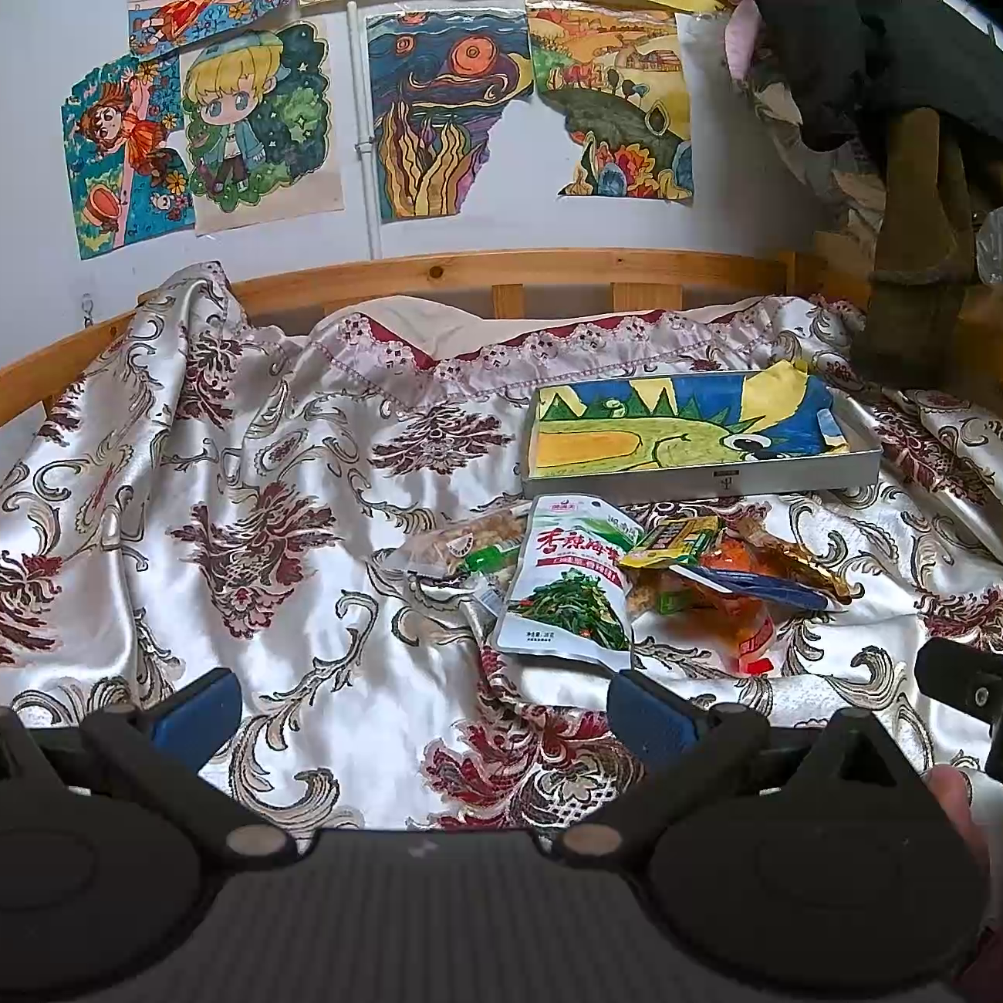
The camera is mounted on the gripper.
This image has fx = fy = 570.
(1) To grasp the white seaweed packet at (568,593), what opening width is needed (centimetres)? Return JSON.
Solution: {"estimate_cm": 7.9}
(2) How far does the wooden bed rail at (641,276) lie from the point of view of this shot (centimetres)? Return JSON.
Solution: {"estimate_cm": 79.3}
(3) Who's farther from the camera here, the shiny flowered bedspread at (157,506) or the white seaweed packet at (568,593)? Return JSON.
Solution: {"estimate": "shiny flowered bedspread"}
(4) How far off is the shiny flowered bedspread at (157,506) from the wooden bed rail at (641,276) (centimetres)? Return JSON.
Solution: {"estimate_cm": 76.7}
